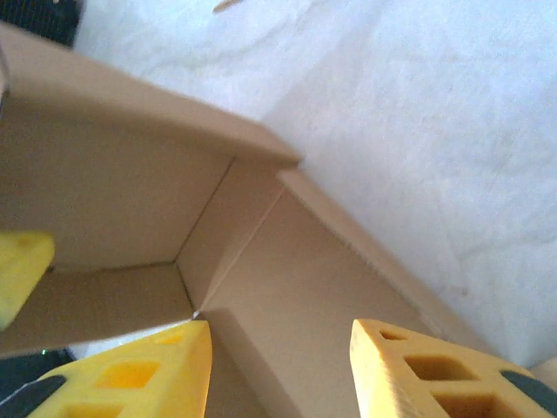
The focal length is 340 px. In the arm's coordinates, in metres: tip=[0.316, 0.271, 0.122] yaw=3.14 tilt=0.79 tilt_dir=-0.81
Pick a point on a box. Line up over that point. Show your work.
Box: pixel (180, 211)
Where the gripper would land: (397, 287)
Gap right in the image ≈ -0.145 m
Gap up in the image ≈ 0.047 m
Image right, in the arm's axes = (cos(yaw), sin(yaw)) = (cos(3.14), sin(3.14)) = (-1.000, 0.002)
Image up, in the arm's axes = (-sin(yaw), cos(yaw)) = (-0.002, -1.000)
Move = gap right × image right + gap up × image up = -0.145 × (-1.000, 0.002) + 0.047 × (-0.002, -1.000) = (0.145, -0.047) m
New position = tip + move = (0.316, 0.271) + (0.145, -0.047) = (0.461, 0.224) m
Distance to move = √(0.145² + (-0.047)²) = 0.152 m
Lined up before moving (within 0.02 m)? 0.152 ≥ 0.02, so no
